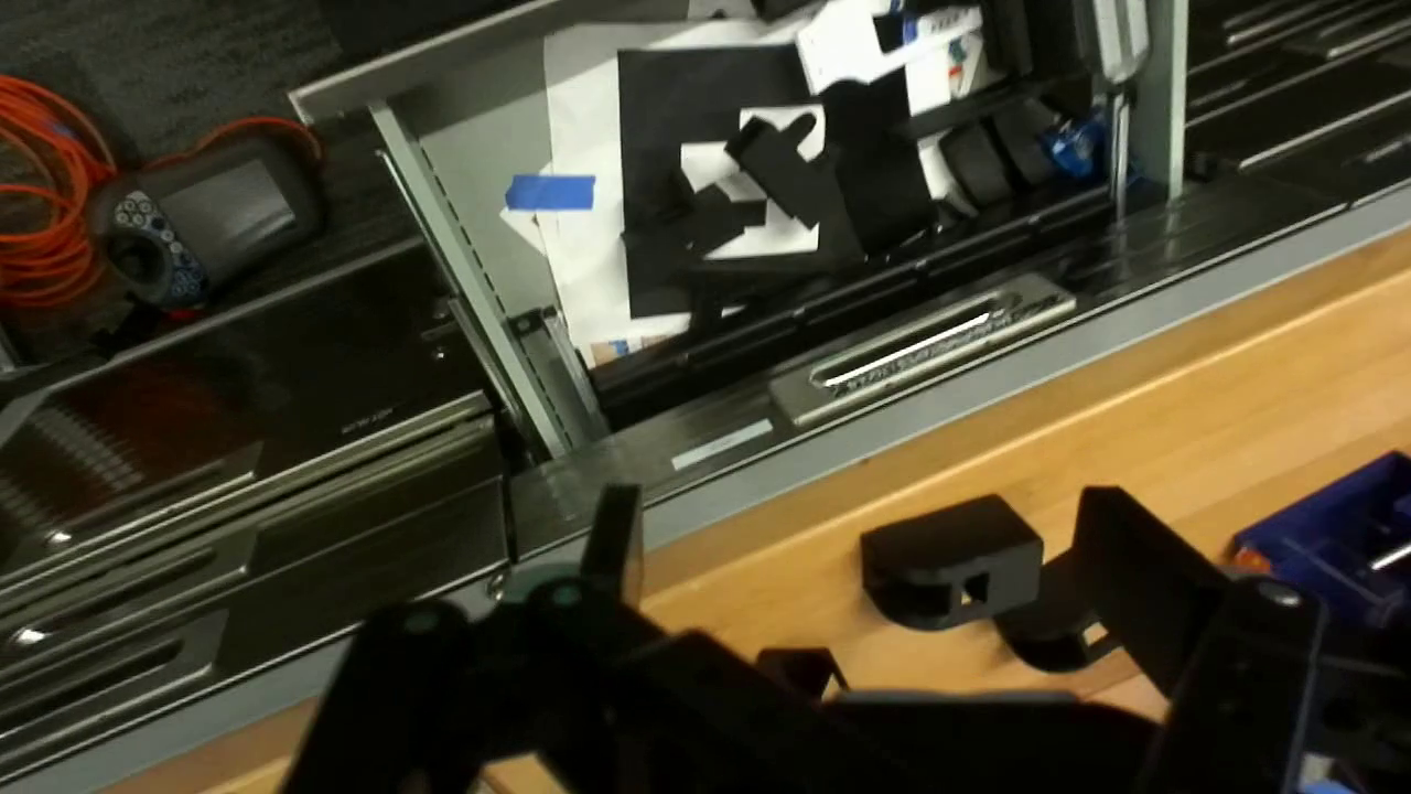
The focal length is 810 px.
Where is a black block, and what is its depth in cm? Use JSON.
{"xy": [952, 564], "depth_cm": 40.6}
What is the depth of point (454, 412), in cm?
62.2
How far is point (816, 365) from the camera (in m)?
0.543
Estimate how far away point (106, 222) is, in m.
1.006
